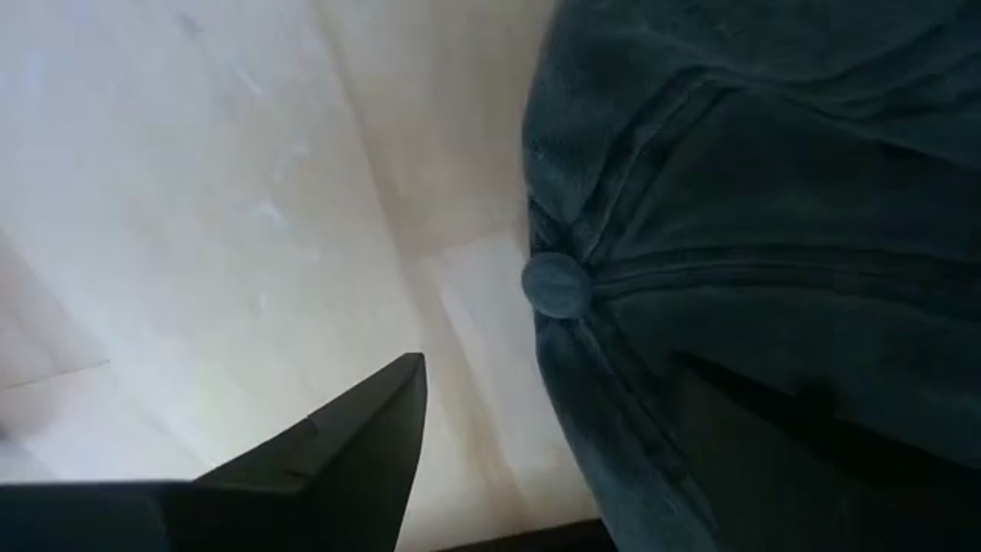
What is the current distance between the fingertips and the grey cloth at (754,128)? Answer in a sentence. From the fingertips, the distance to the grey cloth comes to 6.5 cm.
